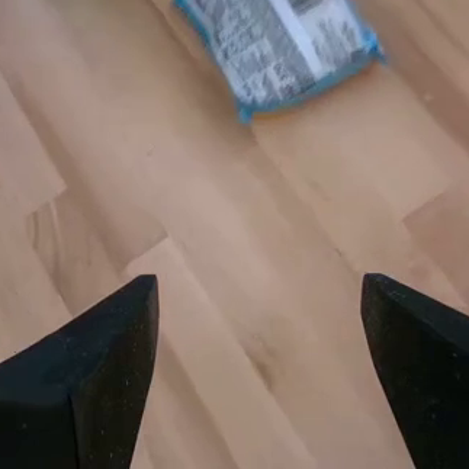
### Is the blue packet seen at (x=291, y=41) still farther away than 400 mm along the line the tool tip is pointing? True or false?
false

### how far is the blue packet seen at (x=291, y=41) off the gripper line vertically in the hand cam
up by 52 mm

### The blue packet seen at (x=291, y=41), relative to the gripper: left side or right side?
right

